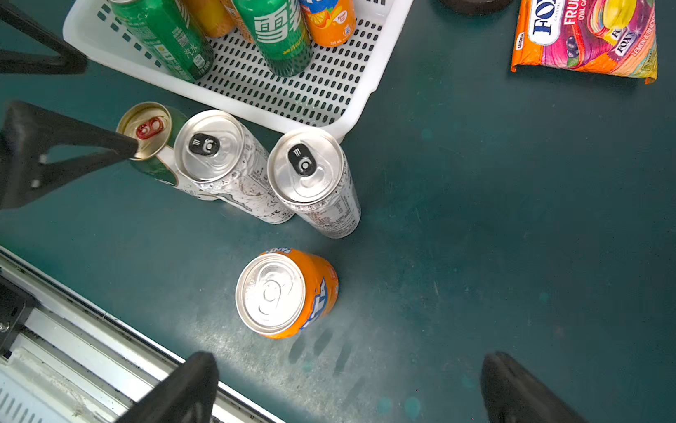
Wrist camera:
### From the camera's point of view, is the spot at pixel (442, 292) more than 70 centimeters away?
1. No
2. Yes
1

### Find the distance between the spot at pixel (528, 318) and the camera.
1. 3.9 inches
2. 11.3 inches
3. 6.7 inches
2

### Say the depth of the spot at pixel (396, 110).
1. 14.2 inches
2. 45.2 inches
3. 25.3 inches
1

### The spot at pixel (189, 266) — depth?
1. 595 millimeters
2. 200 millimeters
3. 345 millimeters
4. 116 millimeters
3

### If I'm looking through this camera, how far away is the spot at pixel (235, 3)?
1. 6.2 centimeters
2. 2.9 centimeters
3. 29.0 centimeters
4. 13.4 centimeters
3

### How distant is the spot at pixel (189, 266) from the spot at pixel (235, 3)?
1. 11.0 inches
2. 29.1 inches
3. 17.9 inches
1

